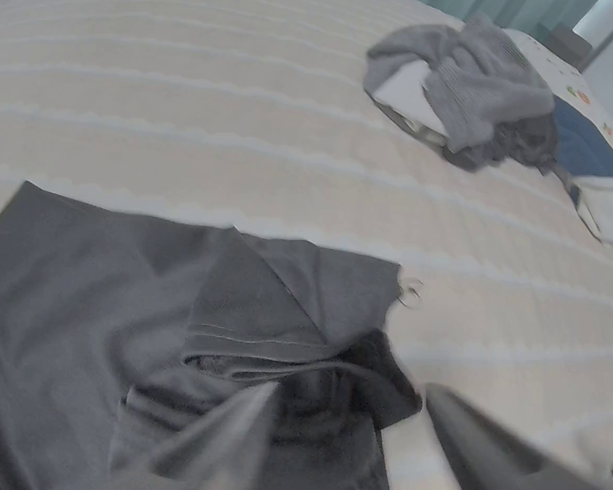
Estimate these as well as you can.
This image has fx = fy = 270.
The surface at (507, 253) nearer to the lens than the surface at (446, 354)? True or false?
false
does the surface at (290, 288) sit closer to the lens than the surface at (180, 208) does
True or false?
true
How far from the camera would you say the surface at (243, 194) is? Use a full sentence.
In this image, the depth of the surface at (243, 194) is roughly 0.204m.
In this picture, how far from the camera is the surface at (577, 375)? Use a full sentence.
The depth of the surface at (577, 375) is 0.182m.
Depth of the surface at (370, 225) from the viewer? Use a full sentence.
The distance between the camera and the surface at (370, 225) comes out to 0.213m.
